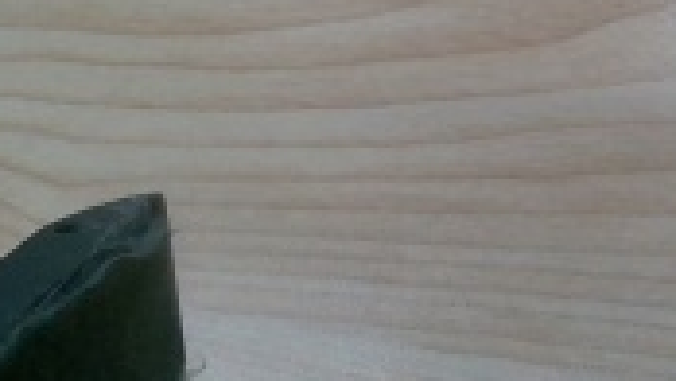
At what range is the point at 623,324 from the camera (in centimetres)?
11.7

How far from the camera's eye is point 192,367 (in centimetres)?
13.3

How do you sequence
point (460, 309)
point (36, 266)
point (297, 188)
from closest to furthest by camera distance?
point (36, 266) < point (460, 309) < point (297, 188)

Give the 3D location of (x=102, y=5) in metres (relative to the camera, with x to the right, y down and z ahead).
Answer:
(-0.050, -0.040, 0.195)

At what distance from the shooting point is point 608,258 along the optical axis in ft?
0.408

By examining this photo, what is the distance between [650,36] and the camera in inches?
5.84

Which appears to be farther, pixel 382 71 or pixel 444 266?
pixel 382 71

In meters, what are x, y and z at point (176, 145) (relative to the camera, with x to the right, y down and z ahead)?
(-0.029, -0.008, 0.163)

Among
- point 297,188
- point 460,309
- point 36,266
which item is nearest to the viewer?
point 36,266

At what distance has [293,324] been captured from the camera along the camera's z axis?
13.3 centimetres

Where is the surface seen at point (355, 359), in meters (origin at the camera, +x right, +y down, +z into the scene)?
(0.003, 0.025, 0.126)

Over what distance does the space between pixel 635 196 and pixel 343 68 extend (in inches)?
2.46

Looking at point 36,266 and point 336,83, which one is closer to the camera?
point 36,266

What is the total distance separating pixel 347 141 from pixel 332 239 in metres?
0.021

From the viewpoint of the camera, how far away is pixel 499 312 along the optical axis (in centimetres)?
12.4

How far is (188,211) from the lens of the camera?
15.2 cm

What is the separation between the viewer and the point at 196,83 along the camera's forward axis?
172mm

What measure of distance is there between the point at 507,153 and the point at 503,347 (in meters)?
0.036

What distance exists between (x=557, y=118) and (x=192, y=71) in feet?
0.242

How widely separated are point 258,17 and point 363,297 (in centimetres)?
7.3

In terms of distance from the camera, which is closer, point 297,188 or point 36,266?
point 36,266

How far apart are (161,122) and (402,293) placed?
63mm

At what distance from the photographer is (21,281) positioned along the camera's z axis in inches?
2.97
